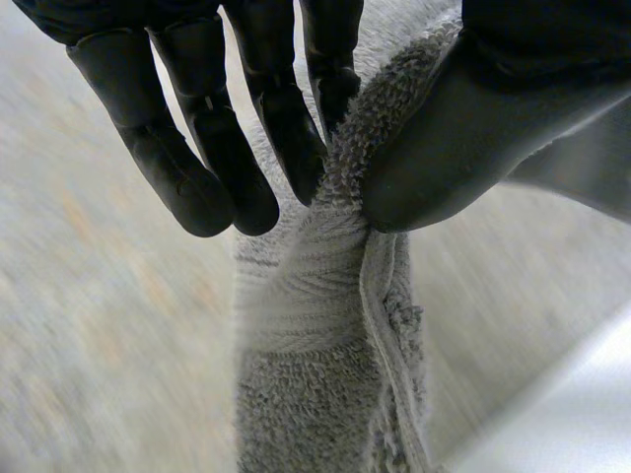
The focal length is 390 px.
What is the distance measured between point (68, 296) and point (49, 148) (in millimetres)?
212

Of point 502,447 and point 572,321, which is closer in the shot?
point 502,447

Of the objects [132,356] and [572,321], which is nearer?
[132,356]

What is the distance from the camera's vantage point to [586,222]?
27.20 inches

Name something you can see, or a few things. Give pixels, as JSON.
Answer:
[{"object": "grey terry towel", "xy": [315, 344]}]

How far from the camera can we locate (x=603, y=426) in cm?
47.1

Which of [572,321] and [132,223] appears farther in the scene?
[572,321]

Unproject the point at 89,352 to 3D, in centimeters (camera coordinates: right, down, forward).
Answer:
(-30.4, 15.1, 51.3)

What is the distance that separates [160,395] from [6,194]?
0.347 meters

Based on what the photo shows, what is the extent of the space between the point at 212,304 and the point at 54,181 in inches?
11.04

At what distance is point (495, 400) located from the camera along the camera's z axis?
0.606m

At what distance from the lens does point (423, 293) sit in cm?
61.3

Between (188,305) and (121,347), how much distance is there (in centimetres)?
10.2

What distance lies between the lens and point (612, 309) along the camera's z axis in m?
0.671

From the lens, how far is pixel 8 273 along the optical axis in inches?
20.11

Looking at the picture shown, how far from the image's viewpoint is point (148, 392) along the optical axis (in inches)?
20.40

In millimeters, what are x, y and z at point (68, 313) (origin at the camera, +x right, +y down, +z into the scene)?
(-334, 100, 516)

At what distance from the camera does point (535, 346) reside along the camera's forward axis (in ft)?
2.079
